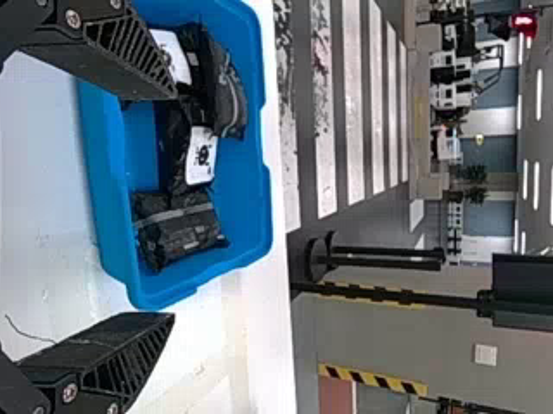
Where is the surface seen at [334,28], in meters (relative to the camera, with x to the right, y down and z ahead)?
(0.486, -1.496, 3.072)

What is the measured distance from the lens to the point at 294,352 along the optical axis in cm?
248.8

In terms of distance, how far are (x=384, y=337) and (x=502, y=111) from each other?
1126.4cm

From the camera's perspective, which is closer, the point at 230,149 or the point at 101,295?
the point at 101,295

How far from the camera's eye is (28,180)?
32.3 centimetres

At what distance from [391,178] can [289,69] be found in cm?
318.2

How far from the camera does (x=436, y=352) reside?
2376 mm

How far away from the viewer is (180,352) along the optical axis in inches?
18.95

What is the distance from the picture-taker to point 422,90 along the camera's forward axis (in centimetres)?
699.5

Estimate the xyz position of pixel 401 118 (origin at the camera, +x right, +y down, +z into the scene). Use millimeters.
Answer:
(1988, -1412, 5756)

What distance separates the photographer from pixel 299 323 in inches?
100.42

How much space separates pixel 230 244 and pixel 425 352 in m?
2.369

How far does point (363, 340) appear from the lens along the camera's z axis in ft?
8.588

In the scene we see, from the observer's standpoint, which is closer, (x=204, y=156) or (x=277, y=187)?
(x=204, y=156)

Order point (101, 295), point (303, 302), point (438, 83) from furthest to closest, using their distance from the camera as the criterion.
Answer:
point (438, 83) > point (303, 302) > point (101, 295)

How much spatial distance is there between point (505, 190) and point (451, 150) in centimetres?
511.5

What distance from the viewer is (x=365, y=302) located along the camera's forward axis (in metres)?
2.579

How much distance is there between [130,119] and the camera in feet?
1.339

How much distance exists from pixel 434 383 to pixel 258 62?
2596 millimetres

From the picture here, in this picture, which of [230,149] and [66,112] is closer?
[66,112]

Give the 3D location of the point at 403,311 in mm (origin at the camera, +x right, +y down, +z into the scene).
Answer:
(858, 708, 2453)

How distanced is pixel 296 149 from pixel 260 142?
6.579ft

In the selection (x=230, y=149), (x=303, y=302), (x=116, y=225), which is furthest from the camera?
(x=303, y=302)
